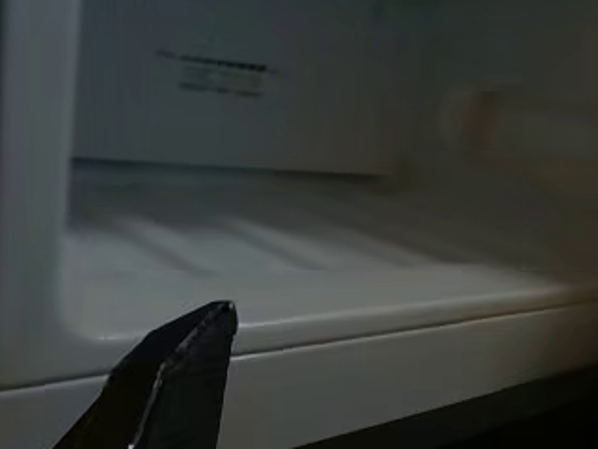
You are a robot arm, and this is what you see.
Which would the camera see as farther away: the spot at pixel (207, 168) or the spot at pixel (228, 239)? the spot at pixel (207, 168)
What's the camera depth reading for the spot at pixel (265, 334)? 0.233 m
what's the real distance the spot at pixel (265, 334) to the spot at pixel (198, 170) 0.316 m
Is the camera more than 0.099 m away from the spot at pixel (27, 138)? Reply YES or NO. YES
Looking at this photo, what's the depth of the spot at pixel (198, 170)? 0.536 m
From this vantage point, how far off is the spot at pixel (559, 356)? 0.339 m
